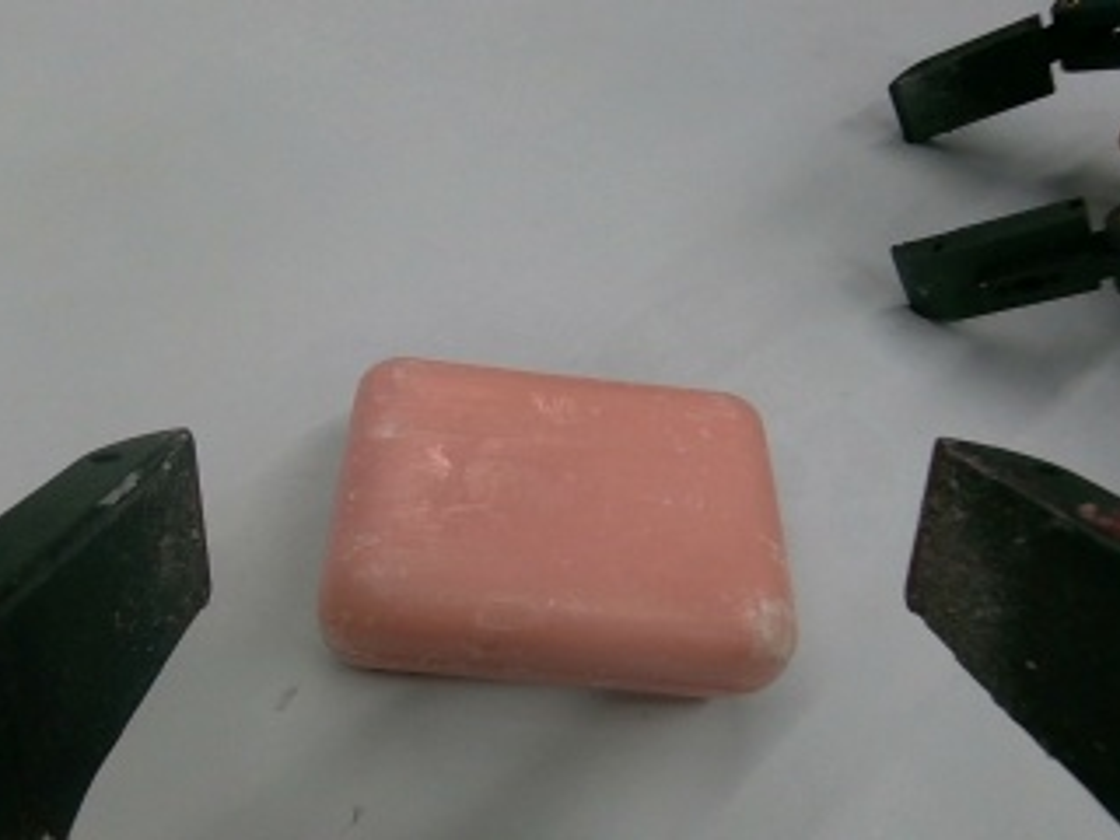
**Could you tell me how long the pink soap bar at (558, 533) is in the real world, in centimetres?**
About 7.2 centimetres, I think.

**Estimate the camera's range to the pink soap bar at (558, 533). Measure in centimetres.**
Estimated at 12.1 centimetres.

**How wide must the gripper open to fit around the pink soap bar at (558, 533), in centimetres?**
The pink soap bar at (558, 533): about 5.2 centimetres.

